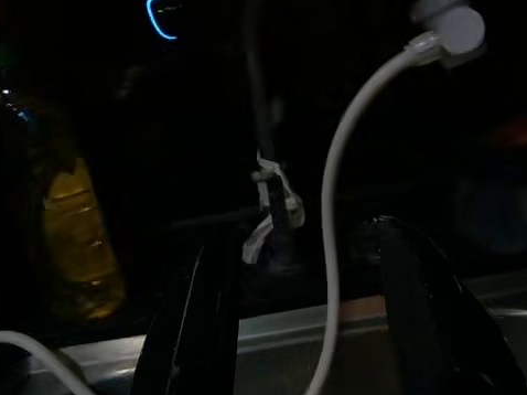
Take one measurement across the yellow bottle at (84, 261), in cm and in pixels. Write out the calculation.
Physical span ≈ 15.9 cm
Edges: (75, 160), (89, 317)
Apparent span = sqrt((89 - 75)^2 + (317 - 160)^2) = 158 px
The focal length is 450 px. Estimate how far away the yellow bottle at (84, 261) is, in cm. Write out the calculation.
Depth = focal length * physical span / apparent span = 450 * 15.9 / 158 = 45.3 cm
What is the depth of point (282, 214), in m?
0.394
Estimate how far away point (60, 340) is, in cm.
42.2
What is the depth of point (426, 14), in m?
0.322
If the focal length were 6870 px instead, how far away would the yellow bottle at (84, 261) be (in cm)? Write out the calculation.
Depth = focal length * physical span / apparent span = 6870 * 15.9 / 158 = 691.3 cm
